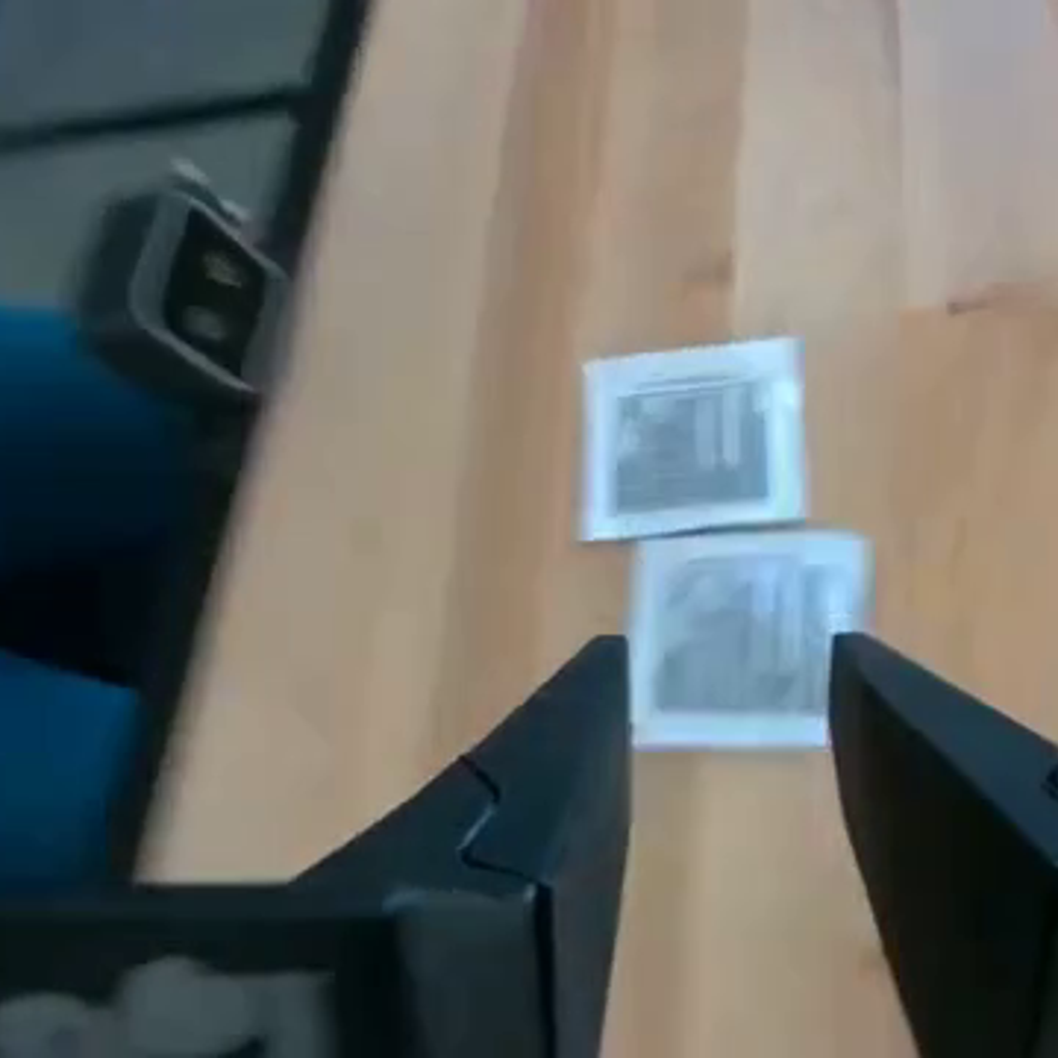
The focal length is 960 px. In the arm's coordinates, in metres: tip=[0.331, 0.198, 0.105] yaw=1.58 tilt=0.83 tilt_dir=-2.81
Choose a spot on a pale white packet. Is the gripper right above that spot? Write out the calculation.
Pale white packet: at (745, 598)
Going straight down, the gripper lands at: (878, 811)
Offset right in the picture: about -0.027 m
Offset up in the picture: about 0.049 m
Picture right, in the arm's axes = (cos(yaw), sin(yaw)) = (cos(1.58), sin(1.58)) = (-0.009, 1.000)
Picture up, in the arm's axes = (-sin(yaw), cos(yaw)) = (-1.000, -0.009)
Move = offset right * picture right + offset up * picture up = -0.027 * (-0.009, 1.000) + 0.049 * (-1.000, -0.009) = (-0.049, -0.027) m
Target = tip + move = (0.331, 0.198) + (-0.049, -0.027) = (0.282, 0.171) m
Distance to move = sqrt((-0.049)^2 + (-0.027)^2) = 0.056 m
Lined up (within 0.02 m)? 0.056 >= 0.02, so no
